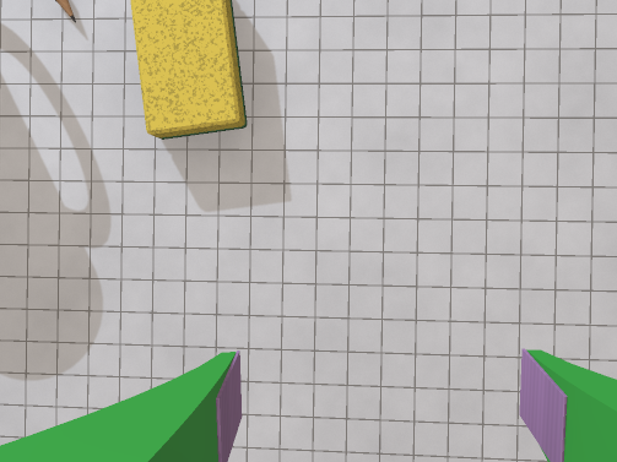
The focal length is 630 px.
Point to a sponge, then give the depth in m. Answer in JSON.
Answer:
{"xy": [188, 58], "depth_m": 0.410}

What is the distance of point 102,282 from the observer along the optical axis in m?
0.44

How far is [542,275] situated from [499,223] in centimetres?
4.4

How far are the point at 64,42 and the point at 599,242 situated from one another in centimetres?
38.7

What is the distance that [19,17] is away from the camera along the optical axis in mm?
450

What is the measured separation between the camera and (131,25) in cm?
44.1

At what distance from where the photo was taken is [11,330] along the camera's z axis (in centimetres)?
45.2

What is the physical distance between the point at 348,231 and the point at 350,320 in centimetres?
6.0

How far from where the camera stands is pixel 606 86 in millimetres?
404

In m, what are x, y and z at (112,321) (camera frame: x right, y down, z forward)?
(-0.136, 0.063, 0.443)

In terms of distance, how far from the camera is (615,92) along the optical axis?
0.40 meters

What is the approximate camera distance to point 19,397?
1.480 feet

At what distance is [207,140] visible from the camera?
0.43 metres

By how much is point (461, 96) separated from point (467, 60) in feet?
0.08

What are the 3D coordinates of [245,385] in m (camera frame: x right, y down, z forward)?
(-0.042, 0.105, 0.432)
